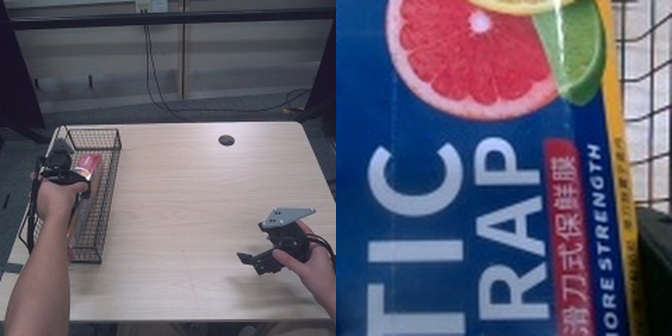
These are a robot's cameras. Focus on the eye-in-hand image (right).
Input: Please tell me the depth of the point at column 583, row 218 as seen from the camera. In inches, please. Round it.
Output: Somewhere near 3 in.
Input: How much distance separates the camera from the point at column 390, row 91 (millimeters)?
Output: Roughly 80 mm from the viewpoint.
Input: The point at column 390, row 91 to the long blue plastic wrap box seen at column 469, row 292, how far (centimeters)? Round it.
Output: That's roughly 3 cm.
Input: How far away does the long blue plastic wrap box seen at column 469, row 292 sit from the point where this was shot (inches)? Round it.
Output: Its depth is about 3 in.
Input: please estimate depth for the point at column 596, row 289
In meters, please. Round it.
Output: Looks like 0.08 m.
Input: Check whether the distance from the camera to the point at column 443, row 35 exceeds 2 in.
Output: yes
